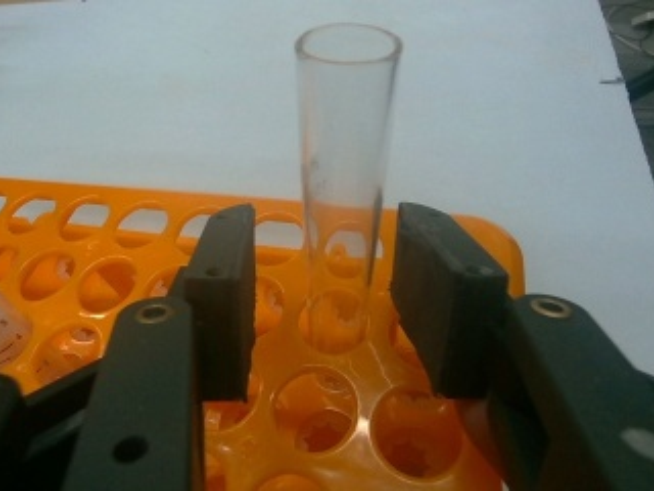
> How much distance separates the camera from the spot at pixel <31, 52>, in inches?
13.0 inches
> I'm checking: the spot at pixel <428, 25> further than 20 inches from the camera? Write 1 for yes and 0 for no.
0
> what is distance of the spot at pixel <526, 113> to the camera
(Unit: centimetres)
22.2 centimetres
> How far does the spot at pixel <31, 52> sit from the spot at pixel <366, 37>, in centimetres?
37.6 centimetres
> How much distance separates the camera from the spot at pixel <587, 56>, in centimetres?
24.5 centimetres
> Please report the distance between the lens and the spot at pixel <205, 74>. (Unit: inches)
11.0 inches
